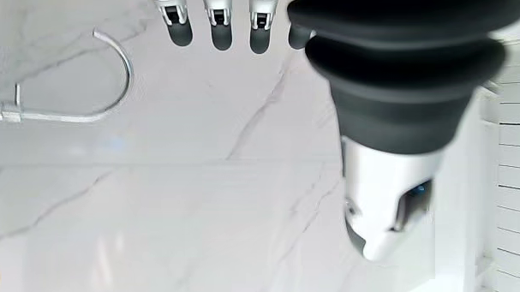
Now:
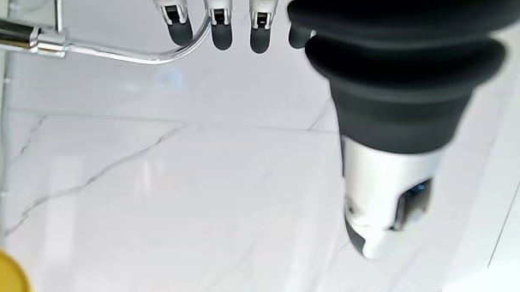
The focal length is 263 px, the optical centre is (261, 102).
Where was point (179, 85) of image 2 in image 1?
[111, 135]
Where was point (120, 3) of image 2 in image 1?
[62, 81]
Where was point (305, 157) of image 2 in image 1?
[227, 183]
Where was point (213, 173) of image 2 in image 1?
[146, 205]
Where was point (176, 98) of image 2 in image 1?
[109, 146]
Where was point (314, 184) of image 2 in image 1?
[240, 206]
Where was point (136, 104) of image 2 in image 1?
[76, 153]
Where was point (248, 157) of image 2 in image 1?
[176, 188]
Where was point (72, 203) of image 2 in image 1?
[22, 240]
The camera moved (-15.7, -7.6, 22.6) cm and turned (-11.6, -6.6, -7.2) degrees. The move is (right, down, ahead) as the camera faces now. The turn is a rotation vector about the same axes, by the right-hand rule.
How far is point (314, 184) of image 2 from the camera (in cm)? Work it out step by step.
Same point in image 1: (240, 206)
Lens distortion: small
Corrected for the turn = (240, 206) rotated by (11.6, 6.6, 7.2) degrees = (262, 147)
Disparity in x = 262 - 314 = -52 px
Pixels from centre = 262 - 261 = 1 px
Depth = (focal length * move right - pixels from centre * move ahead) / disparity = (263 * (-15.7) - 1 * 22.6) / (-52) = (-4129.1 - 22.6) / (-52) = -4151.7 / (-52) = 79.8 cm
